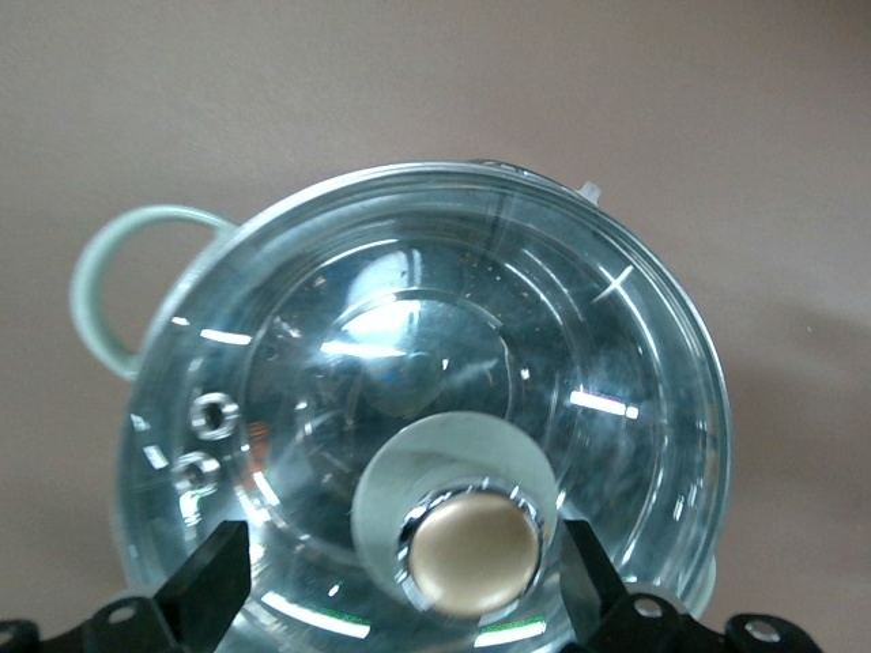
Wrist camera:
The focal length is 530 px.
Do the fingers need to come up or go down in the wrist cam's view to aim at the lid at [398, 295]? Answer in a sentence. Seen from the hand camera, aiming at the lid at [398, 295] calls for a shift up.
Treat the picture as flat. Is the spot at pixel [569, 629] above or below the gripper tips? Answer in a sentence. The spot at pixel [569, 629] appears below the gripper tips in the picture.
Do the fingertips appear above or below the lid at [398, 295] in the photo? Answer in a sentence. In the photo, the fingertips are below the lid at [398, 295].
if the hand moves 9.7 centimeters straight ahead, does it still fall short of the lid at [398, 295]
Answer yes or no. no
